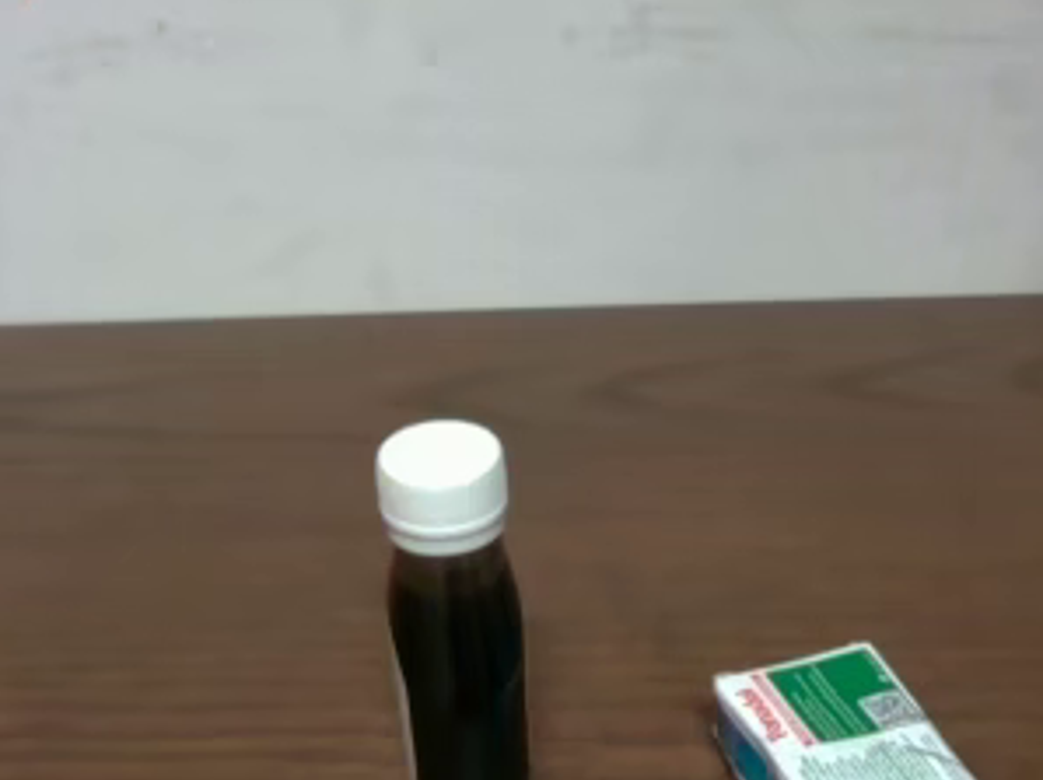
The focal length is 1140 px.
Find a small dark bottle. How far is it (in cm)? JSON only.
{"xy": [439, 466], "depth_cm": 25.8}
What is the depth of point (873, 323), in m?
0.606
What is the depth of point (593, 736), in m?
0.343
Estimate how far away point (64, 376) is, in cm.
54.3
